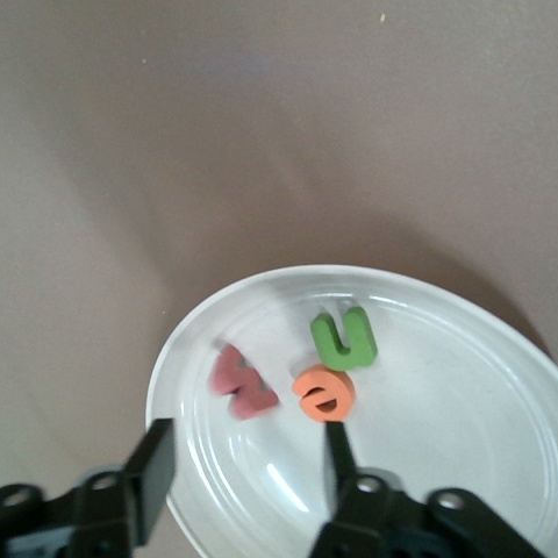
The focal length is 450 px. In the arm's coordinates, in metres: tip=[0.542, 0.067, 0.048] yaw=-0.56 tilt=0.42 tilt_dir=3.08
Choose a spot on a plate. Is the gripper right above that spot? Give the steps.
Plate: pixel (462, 406)
Going straight down, the gripper lands at: (289, 388)
Error right in the image ≈ 0.071 m
Error up in the image ≈ 0.005 m, after correcting for the viewing angle (in raw pixels, the point is below the landing spot)
Image right, in the arm's axes = (cos(yaw), sin(yaw)) = (cos(-0.56), sin(-0.56)) = (0.847, -0.531)
Image up, in the arm's axes = (-sin(yaw), cos(yaw)) = (0.531, 0.847)
Move = error right × image right + error up × image up = 0.071 × (0.847, -0.531) + 0.005 × (0.531, 0.847) = (0.063, -0.033) m
Goal = tip + move = (0.542, 0.067) + (0.063, -0.033) = (0.605, 0.034) m
Length of the move = √(0.063² + (-0.033)²) = 0.071 m
Lined up (within 0.02 m)? 0.071 ≥ 0.02, so no
